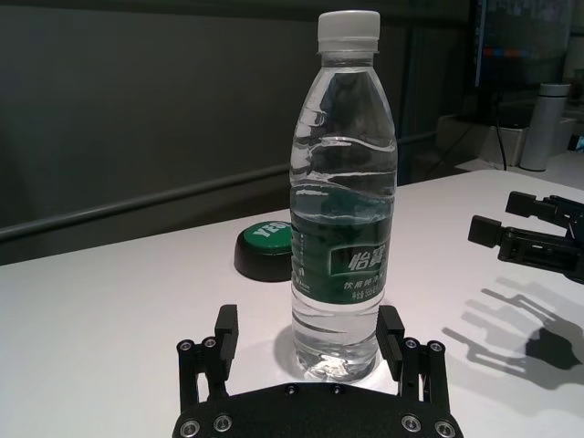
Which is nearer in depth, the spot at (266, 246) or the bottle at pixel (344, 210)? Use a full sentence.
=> Comparing how far the spot at (266, 246) and the bottle at pixel (344, 210) are from the camera, the nearer is the bottle at pixel (344, 210).
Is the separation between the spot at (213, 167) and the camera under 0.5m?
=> No
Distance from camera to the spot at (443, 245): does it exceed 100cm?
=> No
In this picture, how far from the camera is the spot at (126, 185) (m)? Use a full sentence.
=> The z-distance from the camera to the spot at (126, 185) is 0.88m.
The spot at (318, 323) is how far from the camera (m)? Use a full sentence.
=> The range from the camera to the spot at (318, 323) is 0.23m.
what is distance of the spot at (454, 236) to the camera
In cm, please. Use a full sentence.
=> From where the picture was taken, the spot at (454, 236) is about 45cm away.
